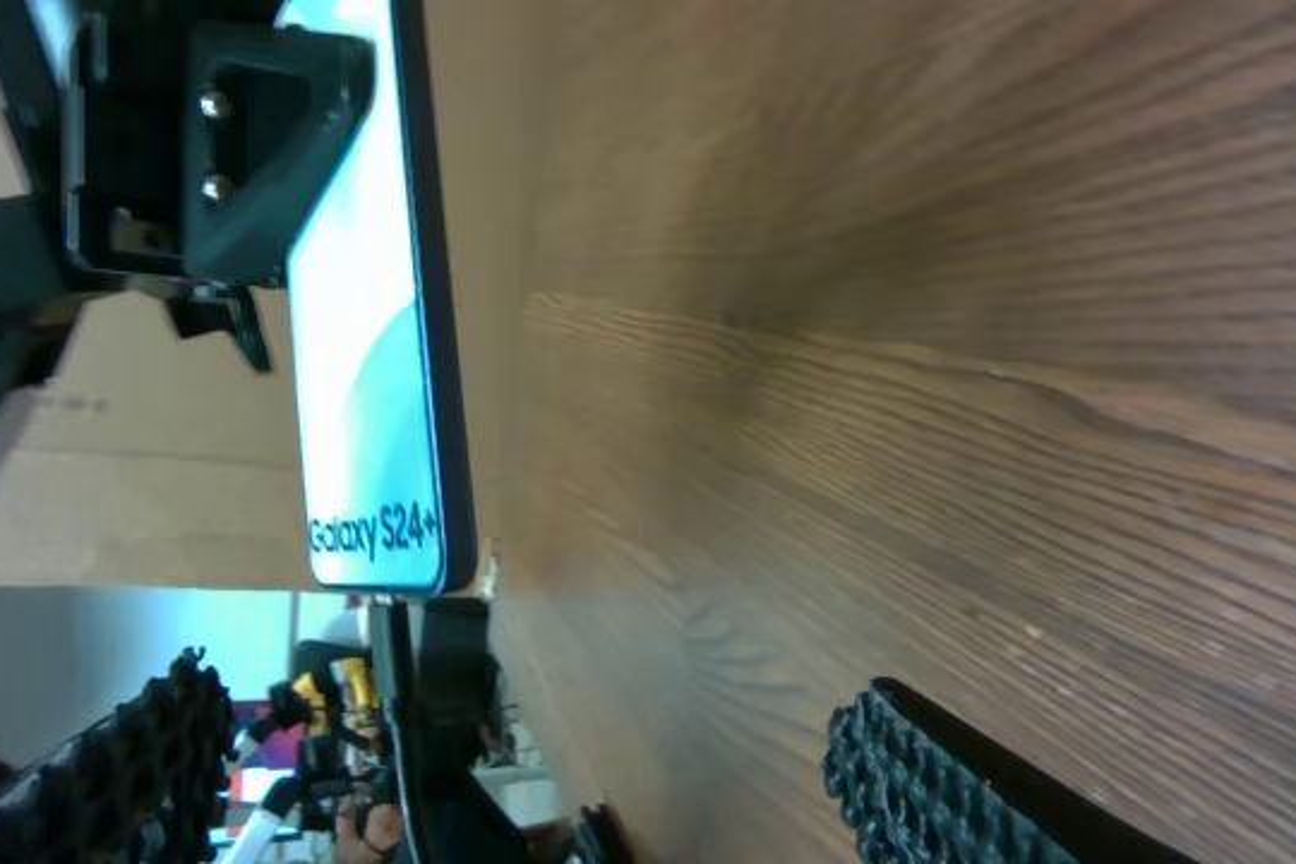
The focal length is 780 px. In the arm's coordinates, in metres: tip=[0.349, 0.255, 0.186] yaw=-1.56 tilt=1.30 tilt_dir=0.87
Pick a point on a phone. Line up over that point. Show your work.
Phone: at (373, 308)
Going straight down, the gripper lands: right of the image
Error right in the image ≈ -0.060 m
Error up in the image ≈ 0.076 m
Image right, in the arm's axes = (cos(yaw), sin(yaw)) = (cos(-1.56), sin(-1.56)) = (0.011, -1.000)
Image up, in the arm's axes = (-sin(yaw), cos(yaw)) = (1.000, 0.011)
Move = error right × image right + error up × image up = -0.060 × (0.011, -1.000) + 0.076 × (1.000, 0.011) = (0.075, 0.061) m
Goal = tip + move = (0.349, 0.255) + (0.075, 0.061) = (0.424, 0.316) m
Length of the move = √(0.075² + 0.061²) = 0.097 m
Lined up already (within 0.02 m)? 0.097 ≥ 0.02, so no
